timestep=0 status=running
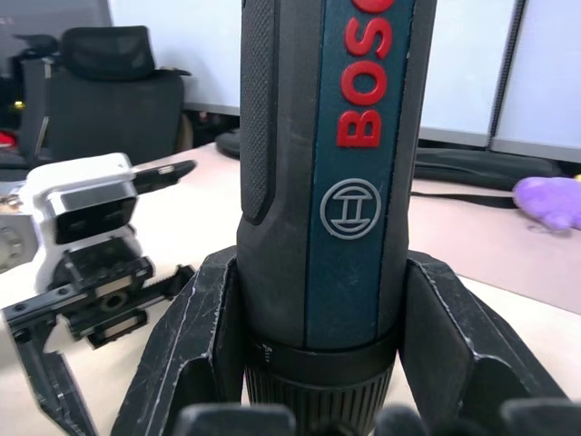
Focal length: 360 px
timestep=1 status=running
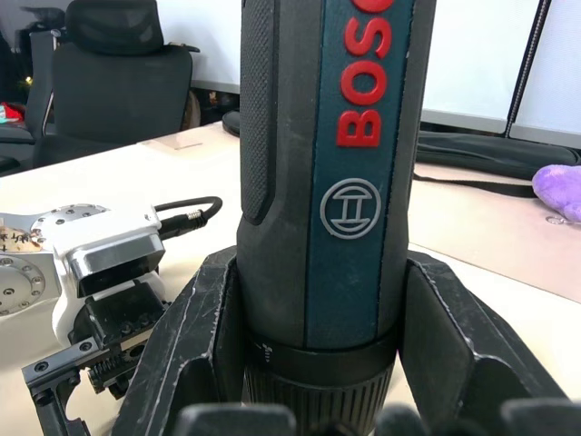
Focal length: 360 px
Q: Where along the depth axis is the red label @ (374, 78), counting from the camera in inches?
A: 2.4
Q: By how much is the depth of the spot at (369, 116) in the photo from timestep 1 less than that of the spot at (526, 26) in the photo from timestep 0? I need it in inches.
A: 24.4
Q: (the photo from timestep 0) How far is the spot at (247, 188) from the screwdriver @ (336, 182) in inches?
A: 0.7
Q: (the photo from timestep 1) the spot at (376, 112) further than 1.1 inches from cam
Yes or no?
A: yes
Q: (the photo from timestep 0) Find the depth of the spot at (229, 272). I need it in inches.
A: 2.9
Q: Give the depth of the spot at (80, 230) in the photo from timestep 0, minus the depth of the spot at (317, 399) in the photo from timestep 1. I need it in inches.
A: 4.4
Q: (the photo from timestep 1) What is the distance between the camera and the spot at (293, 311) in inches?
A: 2.8
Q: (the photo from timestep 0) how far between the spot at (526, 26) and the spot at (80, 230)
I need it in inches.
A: 33.0
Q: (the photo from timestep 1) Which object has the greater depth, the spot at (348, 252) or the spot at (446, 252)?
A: spot at (446, 252)
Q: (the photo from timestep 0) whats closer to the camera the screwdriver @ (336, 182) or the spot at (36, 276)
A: screwdriver @ (336, 182)
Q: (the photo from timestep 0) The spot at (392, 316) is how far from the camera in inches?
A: 3.0
